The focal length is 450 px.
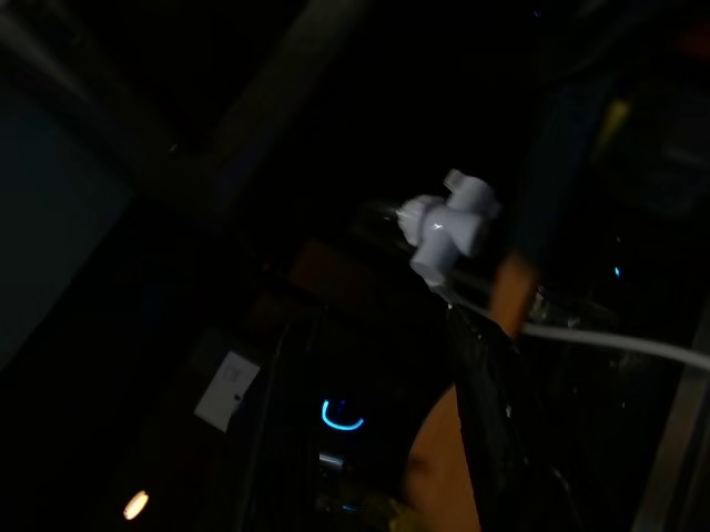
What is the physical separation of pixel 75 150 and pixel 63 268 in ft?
0.49

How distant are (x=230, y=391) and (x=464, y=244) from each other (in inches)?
13.49

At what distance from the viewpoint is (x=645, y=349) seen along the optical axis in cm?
38.5

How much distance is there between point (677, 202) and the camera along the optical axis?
1.601 ft

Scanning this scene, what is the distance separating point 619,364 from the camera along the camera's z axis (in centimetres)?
45.3

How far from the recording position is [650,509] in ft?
1.16

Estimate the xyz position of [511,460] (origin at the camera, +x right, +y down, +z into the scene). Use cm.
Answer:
(2.3, 2.9, 6.7)

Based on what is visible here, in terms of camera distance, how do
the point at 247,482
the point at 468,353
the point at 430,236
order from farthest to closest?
the point at 430,236 > the point at 468,353 > the point at 247,482

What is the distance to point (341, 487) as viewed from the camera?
17.01 inches

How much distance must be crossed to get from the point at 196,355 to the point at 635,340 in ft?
1.51

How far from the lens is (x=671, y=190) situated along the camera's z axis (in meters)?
0.48

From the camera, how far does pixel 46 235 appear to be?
52.7 centimetres

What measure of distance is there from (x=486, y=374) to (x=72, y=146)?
1.985 feet

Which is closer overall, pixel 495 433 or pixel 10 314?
pixel 495 433

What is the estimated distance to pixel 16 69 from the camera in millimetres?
444

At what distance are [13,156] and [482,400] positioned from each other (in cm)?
59.1

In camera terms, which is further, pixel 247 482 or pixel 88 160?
pixel 88 160

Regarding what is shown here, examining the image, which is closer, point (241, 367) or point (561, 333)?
point (561, 333)

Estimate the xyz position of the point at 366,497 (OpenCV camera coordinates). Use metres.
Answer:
(0.006, 0.218, 0.430)

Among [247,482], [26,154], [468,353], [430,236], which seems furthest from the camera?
[26,154]

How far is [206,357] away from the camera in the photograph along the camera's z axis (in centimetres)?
53.0

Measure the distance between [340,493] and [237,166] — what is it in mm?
399

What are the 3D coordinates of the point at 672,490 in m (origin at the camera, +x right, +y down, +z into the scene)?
(0.243, 0.170, 0.346)
